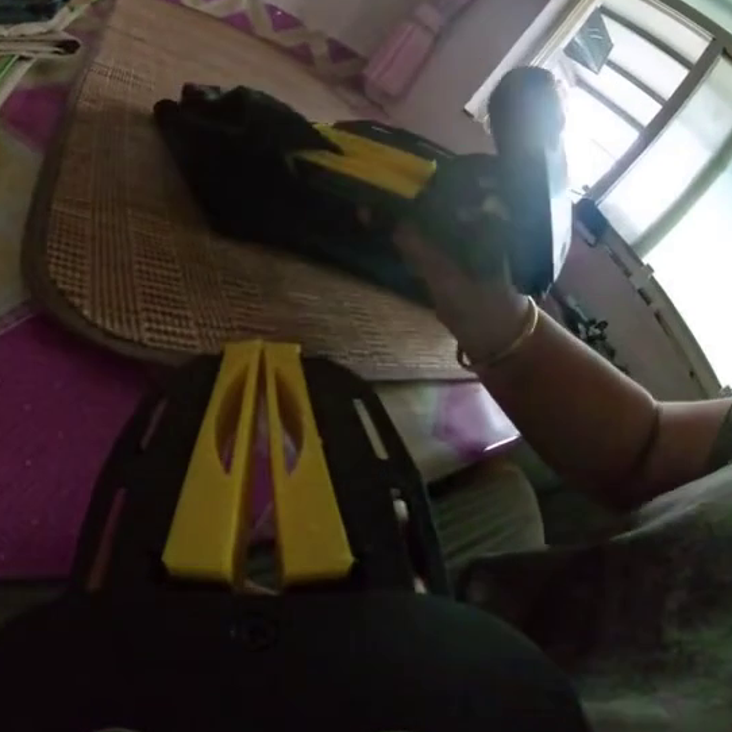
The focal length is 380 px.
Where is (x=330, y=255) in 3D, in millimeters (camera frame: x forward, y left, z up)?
(456, 41, 134)

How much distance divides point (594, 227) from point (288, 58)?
1.725 metres

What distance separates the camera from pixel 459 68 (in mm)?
1835

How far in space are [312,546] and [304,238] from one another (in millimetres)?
406

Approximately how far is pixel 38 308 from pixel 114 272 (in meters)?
0.065

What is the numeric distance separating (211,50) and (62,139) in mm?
950

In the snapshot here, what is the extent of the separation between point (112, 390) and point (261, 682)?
0.226 m

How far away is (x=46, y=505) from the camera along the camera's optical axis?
5.83 inches

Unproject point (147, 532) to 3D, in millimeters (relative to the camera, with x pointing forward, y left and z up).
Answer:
(60, 39, -32)

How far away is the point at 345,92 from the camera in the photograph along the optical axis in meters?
1.720

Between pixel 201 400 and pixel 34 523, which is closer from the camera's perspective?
pixel 201 400

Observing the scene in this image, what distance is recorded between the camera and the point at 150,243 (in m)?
0.284

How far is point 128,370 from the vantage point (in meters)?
0.223

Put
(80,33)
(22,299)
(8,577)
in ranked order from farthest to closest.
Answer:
(80,33) > (22,299) > (8,577)

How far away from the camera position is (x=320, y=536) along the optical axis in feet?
0.224

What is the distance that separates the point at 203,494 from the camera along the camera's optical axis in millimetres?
69

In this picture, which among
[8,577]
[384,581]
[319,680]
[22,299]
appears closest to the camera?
[319,680]

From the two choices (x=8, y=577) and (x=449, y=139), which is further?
(x=449, y=139)

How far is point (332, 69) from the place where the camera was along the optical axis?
2065 mm

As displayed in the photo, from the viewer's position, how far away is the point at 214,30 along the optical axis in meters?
1.154

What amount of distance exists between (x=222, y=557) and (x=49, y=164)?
0.396 metres

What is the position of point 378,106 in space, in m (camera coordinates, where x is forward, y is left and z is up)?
(2.094, -0.160, 1.610)

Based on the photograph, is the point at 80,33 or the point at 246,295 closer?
the point at 246,295
